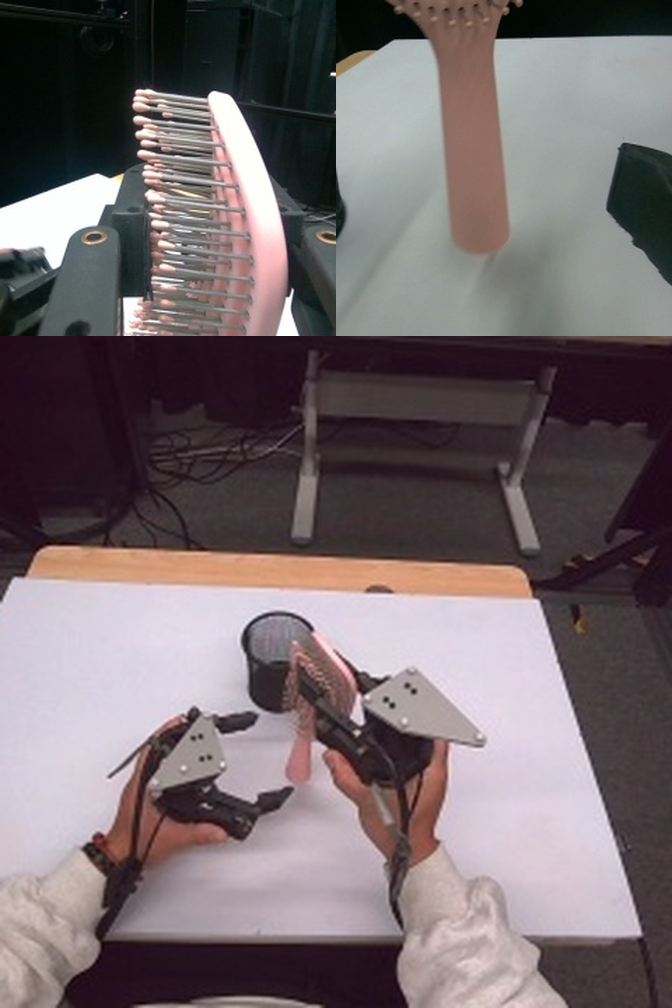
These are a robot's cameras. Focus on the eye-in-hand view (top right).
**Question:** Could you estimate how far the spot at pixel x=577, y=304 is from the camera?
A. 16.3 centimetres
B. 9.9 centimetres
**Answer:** A

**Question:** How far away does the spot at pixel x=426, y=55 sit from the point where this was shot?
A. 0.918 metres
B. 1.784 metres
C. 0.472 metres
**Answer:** C

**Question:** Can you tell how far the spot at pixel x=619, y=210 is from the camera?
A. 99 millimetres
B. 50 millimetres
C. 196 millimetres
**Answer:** A

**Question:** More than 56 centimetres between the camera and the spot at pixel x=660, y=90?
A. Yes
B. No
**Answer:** B

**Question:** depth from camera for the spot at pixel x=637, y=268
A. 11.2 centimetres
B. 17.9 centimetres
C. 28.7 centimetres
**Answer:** B

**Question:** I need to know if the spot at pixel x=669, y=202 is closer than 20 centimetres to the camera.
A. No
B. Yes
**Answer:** B

